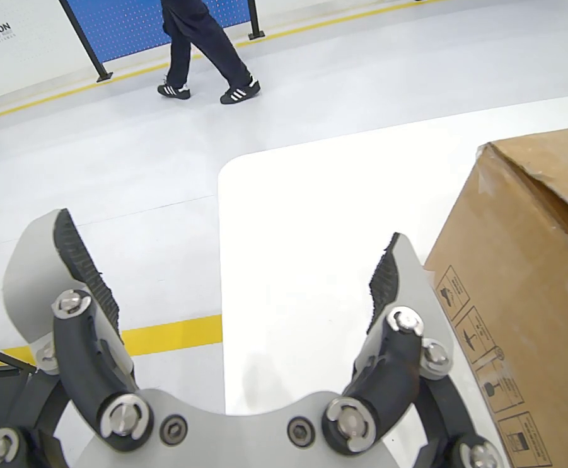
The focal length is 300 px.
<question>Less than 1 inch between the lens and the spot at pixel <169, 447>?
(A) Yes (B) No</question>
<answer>B</answer>
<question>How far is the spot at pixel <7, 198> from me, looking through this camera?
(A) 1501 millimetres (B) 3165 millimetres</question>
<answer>A</answer>
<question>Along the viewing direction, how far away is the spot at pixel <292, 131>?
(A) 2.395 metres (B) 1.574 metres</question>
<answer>B</answer>
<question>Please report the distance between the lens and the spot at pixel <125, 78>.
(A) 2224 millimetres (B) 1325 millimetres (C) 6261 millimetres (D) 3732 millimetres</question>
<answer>A</answer>
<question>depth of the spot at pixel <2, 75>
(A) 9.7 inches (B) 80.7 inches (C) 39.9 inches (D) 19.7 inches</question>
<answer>B</answer>
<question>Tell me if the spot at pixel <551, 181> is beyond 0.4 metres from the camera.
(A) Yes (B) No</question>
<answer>B</answer>
